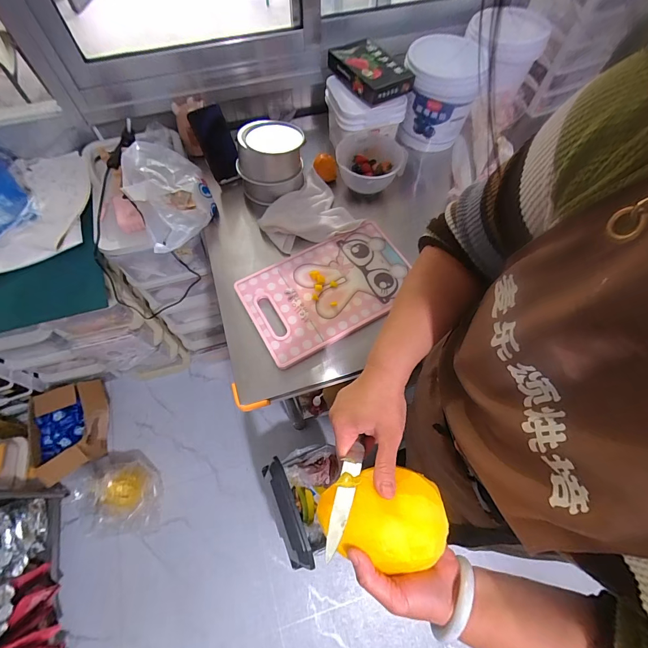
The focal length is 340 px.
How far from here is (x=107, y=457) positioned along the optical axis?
1242 millimetres

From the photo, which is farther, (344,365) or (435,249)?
(344,365)

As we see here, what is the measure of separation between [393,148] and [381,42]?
0.245 metres

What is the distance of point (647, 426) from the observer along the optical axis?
0.212 m

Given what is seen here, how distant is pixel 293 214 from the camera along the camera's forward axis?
2.580 ft

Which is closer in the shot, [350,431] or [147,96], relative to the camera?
[350,431]

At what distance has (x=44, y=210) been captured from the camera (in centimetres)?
80.6

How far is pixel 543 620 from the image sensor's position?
309 millimetres

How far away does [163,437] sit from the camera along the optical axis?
1292 mm

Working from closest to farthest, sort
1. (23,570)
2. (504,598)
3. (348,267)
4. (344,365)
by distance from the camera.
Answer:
(504,598), (344,365), (348,267), (23,570)

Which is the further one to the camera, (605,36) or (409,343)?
(605,36)

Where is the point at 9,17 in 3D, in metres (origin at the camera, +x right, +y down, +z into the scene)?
(-0.662, -0.644, 0.715)

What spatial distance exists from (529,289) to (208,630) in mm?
1313

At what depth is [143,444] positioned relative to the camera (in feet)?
4.181

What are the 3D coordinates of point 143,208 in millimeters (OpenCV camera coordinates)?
(-405, -258, 762)

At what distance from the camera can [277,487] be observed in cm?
79.4

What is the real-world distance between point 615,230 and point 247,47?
921 mm

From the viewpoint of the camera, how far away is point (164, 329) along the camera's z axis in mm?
1162

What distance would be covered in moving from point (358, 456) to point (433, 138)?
2.774ft

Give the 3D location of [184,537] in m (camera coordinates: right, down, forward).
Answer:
(-0.469, 0.716, 1.139)

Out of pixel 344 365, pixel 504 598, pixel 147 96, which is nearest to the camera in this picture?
pixel 504 598

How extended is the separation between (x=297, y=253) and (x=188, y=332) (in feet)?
2.090

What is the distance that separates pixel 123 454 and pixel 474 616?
1.298m
